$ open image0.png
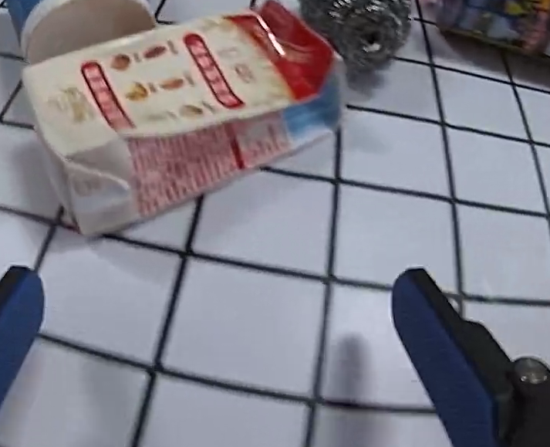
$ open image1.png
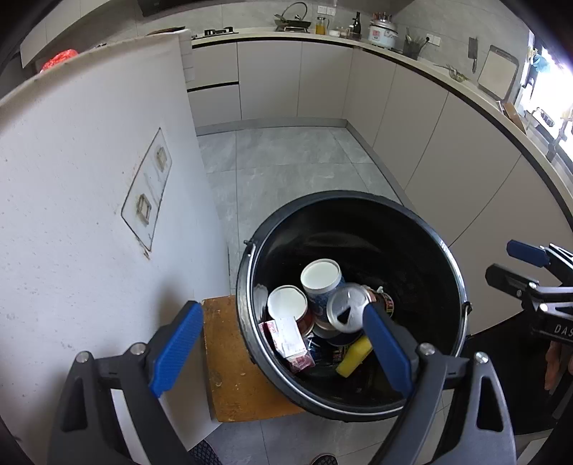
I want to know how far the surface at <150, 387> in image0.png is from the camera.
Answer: 12.4 centimetres.
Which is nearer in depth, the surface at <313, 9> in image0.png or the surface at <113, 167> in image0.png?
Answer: The surface at <113, 167> in image0.png.
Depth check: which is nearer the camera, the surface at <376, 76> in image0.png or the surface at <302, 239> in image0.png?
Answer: The surface at <302, 239> in image0.png.
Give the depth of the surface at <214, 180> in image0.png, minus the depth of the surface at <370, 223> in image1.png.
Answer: -11.1 centimetres.
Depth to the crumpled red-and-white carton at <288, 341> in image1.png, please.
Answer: 22.8 centimetres.
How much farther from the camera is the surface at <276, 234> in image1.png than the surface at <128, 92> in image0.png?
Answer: 9.2 centimetres.
